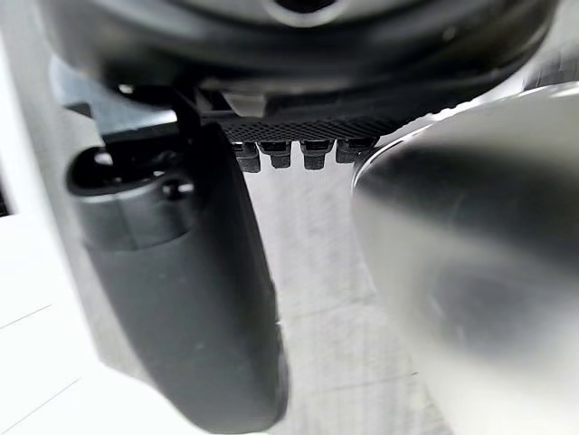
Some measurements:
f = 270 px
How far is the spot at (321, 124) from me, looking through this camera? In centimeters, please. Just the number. 8
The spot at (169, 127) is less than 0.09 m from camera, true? Yes
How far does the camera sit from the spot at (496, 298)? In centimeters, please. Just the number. 7
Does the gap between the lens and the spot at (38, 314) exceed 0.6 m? Yes
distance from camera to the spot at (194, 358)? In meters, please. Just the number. 0.07
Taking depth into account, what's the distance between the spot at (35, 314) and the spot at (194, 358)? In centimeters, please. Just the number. 154
